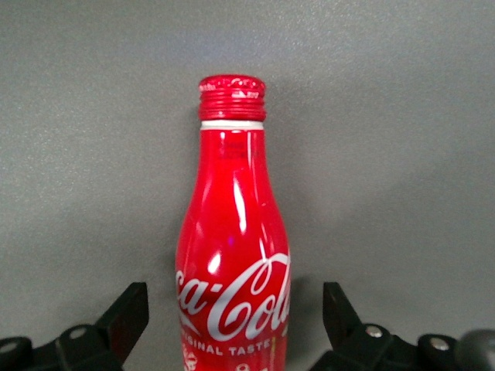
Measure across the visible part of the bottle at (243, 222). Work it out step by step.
Actual size: about 4.1 cm
Edges: (183, 222), (283, 222)
Size in pixels = 283 - 183 = 100 px
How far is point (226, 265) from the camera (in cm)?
11.0
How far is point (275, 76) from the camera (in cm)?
14.8
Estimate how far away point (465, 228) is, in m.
0.168
